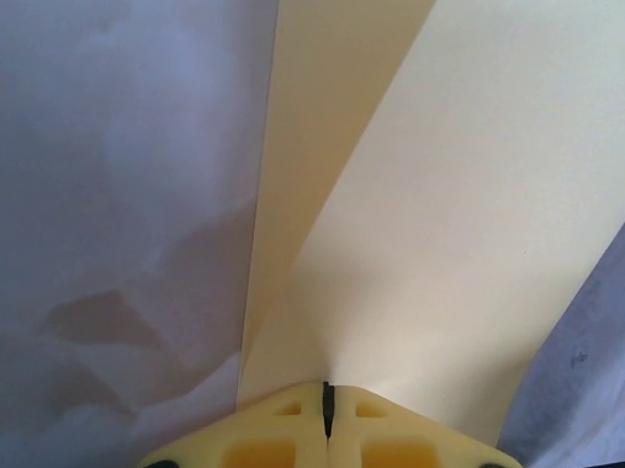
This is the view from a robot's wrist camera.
the surface at [418, 139] depth value - 77 millimetres
farther from camera (the surface at [418, 381] vs the surface at [459, 466]) - the surface at [418, 381]
straight-line distance the surface at [572, 27] to the surface at [501, 22] - 19 millimetres
line length the surface at [459, 466] to the surface at [223, 285] - 42 millimetres
depth at the surface at [223, 285] - 76 millimetres
estimated 3D distance, the surface at [418, 139] to the surface at [340, 432] - 47 millimetres
sensor-to-surface at [501, 22] distance - 75 millimetres
